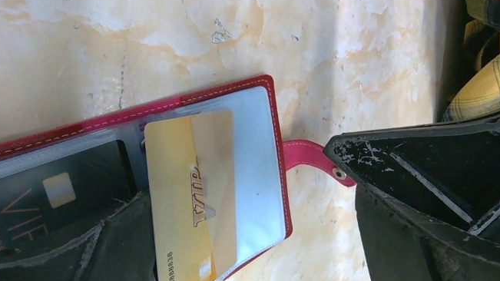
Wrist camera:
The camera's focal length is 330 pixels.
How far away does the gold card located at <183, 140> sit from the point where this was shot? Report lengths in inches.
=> 5.4 in
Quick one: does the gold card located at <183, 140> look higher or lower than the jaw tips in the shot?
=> Higher
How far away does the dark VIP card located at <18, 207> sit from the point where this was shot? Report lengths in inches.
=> 4.2 in
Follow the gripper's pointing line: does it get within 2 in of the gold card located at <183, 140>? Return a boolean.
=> True
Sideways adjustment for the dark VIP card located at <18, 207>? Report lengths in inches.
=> 3.1 in left
